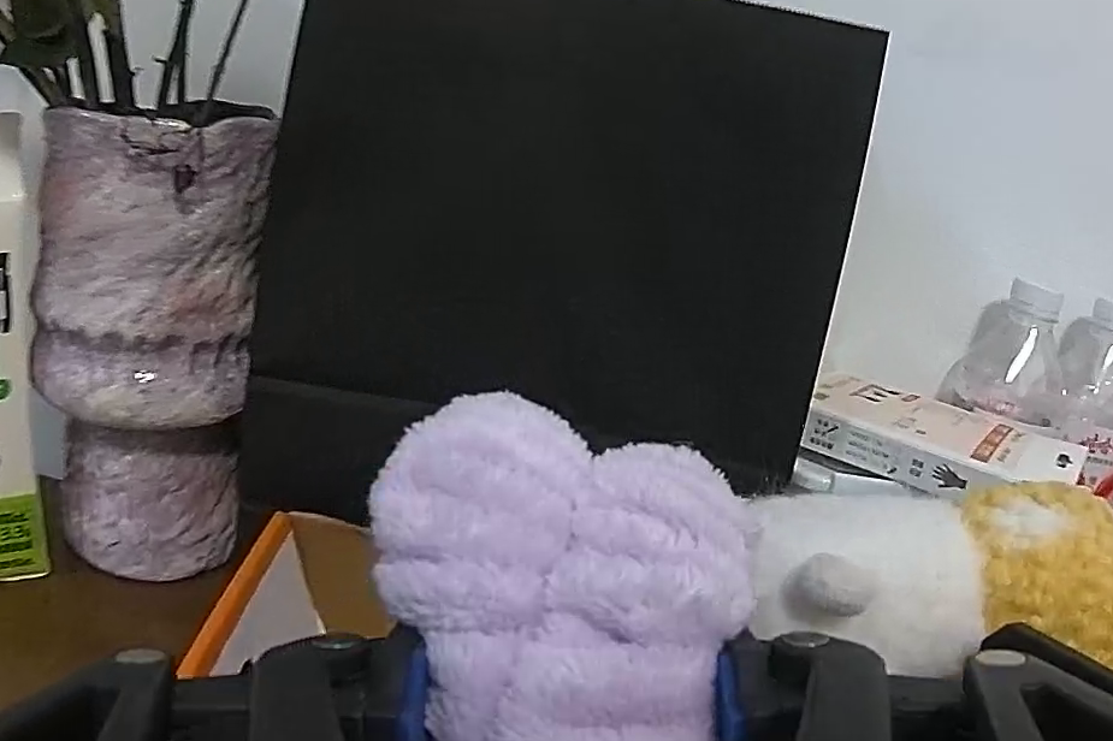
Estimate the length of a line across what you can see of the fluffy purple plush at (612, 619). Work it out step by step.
True size ~ 4.7 cm
Opposite edges: (400, 623), (748, 617)
Size in the image = sqrt((748 - 400)**2 + (623 - 617)**2) = 348 px
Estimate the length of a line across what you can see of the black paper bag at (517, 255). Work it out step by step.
True size ~ 25.1 cm
Opposite edges: (267, 215), (832, 306)
Size in the image = sqrt((832 - 267)**2 + (306 - 215)**2) = 572 px
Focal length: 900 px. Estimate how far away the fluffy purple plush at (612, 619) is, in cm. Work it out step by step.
Distance = focal length * true size / size in the image = 900 * 4.7 / 348 = 12.2 cm
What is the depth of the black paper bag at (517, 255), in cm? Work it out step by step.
Distance = focal length * true size / size in the image = 900 * 25.1 / 572 = 39.5 cm
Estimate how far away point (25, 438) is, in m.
0.383
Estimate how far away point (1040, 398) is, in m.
0.490
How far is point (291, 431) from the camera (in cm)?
40.2
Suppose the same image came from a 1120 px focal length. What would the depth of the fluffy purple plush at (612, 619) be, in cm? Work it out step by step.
Distance = focal length * true size / size in the image = 1120 * 4.7 / 348 = 15.1 cm
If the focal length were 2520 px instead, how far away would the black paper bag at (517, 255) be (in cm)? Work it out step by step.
Distance = focal length * true size / size in the image = 2520 * 25.1 / 572 = 110.6 cm
